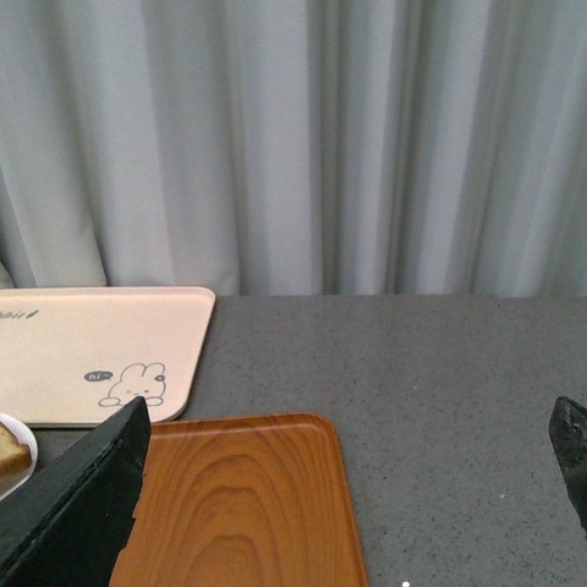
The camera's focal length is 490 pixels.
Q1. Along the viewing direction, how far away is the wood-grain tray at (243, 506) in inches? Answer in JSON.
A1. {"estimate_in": 15.9}

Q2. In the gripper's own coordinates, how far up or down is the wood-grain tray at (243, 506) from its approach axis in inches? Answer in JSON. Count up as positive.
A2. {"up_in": -11.1}

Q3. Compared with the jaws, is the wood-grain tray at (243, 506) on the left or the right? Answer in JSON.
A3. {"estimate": "left"}

